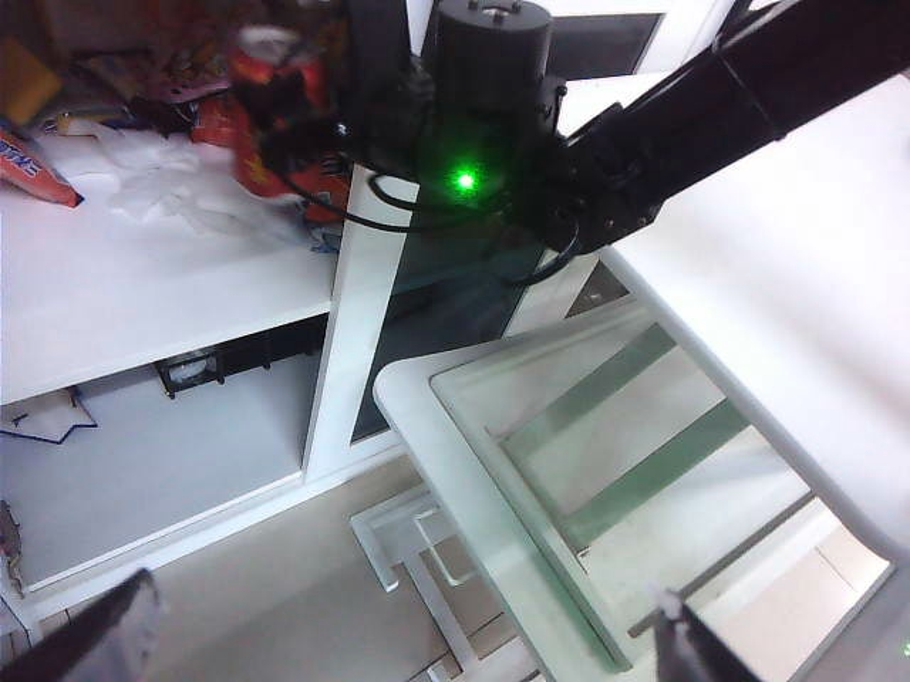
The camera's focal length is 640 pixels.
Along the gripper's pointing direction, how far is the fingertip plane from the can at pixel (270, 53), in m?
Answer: 0.388
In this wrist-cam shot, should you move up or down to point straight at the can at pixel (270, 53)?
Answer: up
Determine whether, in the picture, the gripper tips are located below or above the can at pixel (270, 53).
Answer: below
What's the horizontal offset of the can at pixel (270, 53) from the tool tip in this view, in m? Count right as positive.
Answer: -0.120
